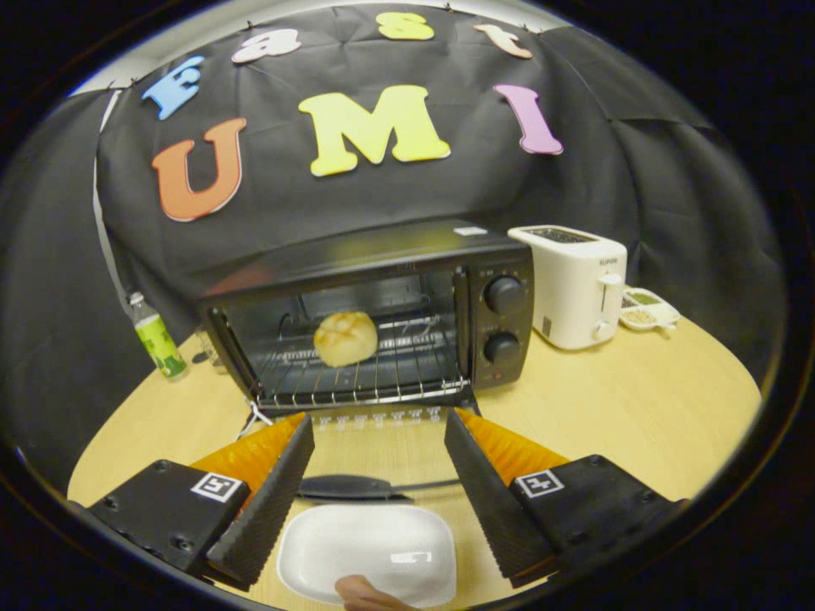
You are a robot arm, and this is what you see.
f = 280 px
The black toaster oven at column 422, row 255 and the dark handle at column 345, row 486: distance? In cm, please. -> About 22.0 centimeters
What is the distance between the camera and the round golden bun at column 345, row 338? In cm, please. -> About 27.6 centimeters
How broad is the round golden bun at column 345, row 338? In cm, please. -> About 6.7 centimeters
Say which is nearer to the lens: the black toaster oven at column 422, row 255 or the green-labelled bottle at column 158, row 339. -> The black toaster oven
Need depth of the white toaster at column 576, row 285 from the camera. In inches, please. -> About 10.5 inches
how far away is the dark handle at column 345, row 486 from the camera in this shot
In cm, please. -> About 17.6 centimeters
